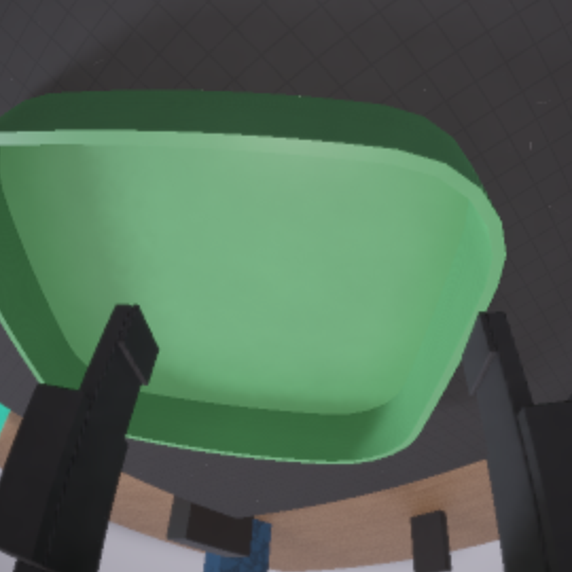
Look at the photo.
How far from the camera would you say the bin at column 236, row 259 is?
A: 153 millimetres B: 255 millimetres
B: 255 millimetres
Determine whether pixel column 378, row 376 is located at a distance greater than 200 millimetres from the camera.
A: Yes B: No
A: Yes
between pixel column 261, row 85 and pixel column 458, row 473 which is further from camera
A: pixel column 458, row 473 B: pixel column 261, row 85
A: pixel column 458, row 473
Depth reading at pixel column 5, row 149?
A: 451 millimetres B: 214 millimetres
B: 214 millimetres
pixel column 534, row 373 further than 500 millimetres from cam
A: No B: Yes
A: No
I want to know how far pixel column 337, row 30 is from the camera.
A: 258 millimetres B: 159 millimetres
B: 159 millimetres
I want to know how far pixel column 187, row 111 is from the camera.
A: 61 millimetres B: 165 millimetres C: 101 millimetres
B: 165 millimetres
